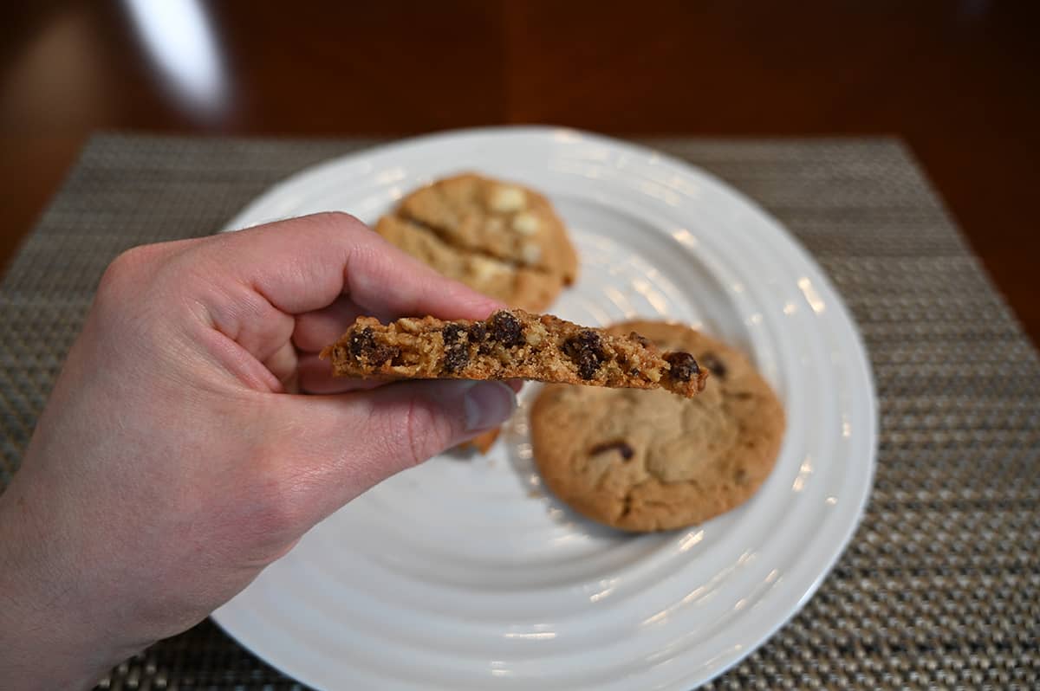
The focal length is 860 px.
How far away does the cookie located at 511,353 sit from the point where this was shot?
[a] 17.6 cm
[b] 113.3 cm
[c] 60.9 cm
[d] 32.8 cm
a
